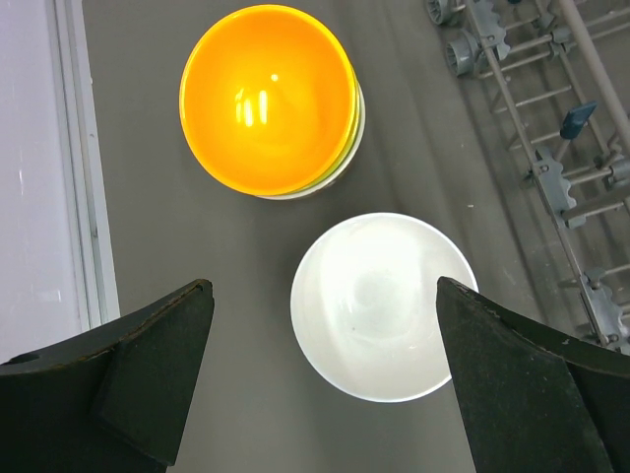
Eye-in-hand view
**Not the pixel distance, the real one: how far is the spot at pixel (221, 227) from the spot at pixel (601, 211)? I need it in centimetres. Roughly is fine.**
Looks like 29 cm.

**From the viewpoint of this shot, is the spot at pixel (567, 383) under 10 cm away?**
yes

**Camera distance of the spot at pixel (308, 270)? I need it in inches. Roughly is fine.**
The spot at pixel (308, 270) sits about 10 in away.

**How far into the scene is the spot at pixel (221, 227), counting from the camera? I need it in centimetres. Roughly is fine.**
Roughly 34 cm.

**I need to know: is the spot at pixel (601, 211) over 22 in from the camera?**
no

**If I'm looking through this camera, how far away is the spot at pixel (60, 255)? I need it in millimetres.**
Depth: 401 mm.

